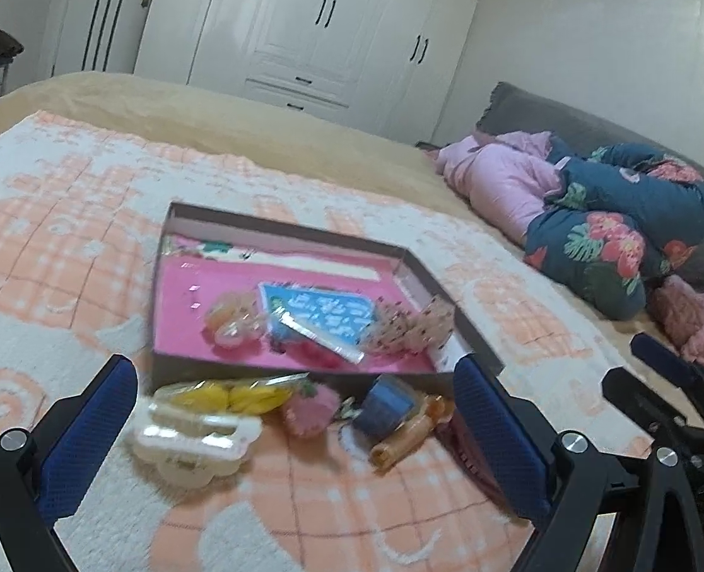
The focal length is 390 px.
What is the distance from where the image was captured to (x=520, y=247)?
96.2cm

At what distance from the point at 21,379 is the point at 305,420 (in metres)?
0.18

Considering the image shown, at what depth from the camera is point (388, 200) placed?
834 mm

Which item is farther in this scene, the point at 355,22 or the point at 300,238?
the point at 355,22

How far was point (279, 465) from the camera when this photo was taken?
21.6 cm

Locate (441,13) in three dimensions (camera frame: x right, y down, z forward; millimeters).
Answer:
(813, -2133, 2500)

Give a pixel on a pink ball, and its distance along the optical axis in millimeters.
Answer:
(312, 410), 227 millimeters

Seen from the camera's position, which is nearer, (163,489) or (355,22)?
(163,489)

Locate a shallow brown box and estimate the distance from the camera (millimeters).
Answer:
[426, 281], 474 millimeters

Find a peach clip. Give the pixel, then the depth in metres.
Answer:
[230, 316], 0.280 metres

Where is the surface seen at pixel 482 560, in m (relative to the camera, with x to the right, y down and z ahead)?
(0.093, 0.179, 0.198)

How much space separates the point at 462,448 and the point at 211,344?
0.21 meters

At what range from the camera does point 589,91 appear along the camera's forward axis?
1.73m

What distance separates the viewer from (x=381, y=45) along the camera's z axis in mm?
2538

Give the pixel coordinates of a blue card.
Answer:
(325, 316)

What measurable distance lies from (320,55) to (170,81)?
109.5 cm

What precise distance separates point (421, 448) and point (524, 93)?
240.4cm

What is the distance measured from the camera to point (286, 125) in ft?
4.17

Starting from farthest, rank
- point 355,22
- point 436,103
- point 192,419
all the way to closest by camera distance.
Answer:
1. point 436,103
2. point 355,22
3. point 192,419

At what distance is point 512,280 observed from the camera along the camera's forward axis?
684 millimetres

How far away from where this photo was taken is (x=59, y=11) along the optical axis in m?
1.87
